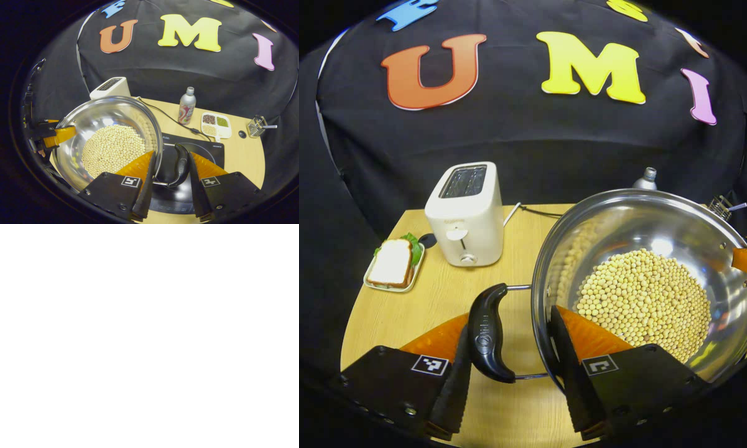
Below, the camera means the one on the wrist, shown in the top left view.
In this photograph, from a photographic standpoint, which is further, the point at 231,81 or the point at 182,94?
the point at 182,94

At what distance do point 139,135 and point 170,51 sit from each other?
0.540 meters

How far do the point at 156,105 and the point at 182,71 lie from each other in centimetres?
28.0

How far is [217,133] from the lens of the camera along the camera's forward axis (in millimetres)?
353

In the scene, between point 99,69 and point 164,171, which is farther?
point 99,69

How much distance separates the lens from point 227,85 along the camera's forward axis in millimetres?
433

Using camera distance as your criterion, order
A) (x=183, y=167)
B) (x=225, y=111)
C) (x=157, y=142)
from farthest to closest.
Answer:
(x=225, y=111)
(x=157, y=142)
(x=183, y=167)

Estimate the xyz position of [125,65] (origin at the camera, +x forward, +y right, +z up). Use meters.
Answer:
(0.597, -0.175, 0.348)

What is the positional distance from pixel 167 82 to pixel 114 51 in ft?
1.467

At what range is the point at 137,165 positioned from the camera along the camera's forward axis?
0.322ft

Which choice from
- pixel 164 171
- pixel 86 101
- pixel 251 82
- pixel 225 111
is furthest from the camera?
pixel 86 101

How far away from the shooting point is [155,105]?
0.575 m

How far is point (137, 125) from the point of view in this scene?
228 mm

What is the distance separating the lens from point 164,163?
0.880ft

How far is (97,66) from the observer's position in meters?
0.601

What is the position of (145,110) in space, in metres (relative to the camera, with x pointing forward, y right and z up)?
(0.205, -0.009, 0.003)

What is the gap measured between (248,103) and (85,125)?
2.825 feet

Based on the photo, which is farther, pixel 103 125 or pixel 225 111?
pixel 225 111

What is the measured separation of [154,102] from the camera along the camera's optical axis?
60.0cm

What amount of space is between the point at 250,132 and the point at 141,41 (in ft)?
2.732

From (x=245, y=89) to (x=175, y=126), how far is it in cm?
51.5

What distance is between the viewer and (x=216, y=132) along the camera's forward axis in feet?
1.180

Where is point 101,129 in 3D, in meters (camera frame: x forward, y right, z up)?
(0.256, -0.136, -0.053)
